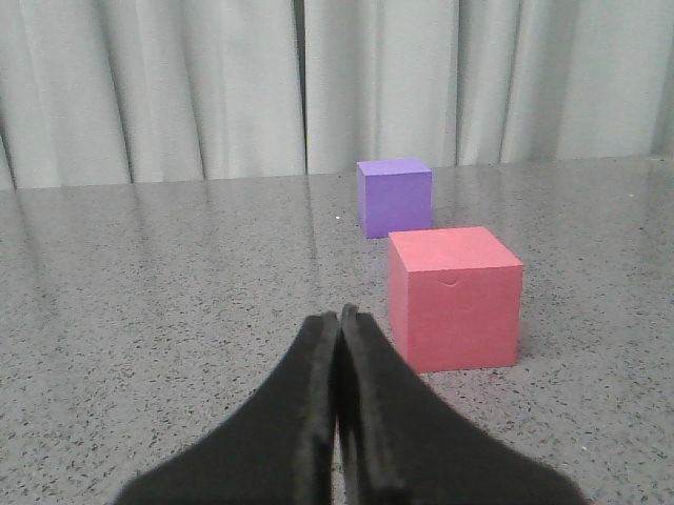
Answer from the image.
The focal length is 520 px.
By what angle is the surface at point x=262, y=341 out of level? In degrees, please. 0°.
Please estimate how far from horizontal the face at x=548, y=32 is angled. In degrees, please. 86°.
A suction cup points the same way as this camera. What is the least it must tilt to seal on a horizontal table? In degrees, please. 68°.
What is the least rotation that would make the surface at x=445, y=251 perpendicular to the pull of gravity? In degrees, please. 1°.
